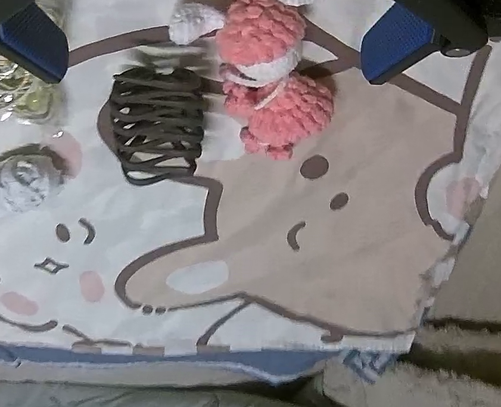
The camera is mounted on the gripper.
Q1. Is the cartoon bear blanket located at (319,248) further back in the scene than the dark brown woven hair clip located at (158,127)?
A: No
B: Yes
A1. B

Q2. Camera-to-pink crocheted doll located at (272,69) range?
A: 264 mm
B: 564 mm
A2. A

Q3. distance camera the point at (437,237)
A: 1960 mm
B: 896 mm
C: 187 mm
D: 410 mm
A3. D

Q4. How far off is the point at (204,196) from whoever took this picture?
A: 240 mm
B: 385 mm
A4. B

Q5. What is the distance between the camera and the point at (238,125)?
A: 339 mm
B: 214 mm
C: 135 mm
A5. A

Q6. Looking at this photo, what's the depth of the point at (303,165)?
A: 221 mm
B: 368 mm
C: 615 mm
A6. B

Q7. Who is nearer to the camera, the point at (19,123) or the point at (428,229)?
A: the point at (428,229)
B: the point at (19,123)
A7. B

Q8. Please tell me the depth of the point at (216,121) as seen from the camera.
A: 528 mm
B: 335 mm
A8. B

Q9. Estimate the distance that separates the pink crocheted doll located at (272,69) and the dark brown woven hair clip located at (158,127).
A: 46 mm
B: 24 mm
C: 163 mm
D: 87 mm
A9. D

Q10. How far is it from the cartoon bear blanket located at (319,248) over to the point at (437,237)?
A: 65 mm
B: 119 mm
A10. B

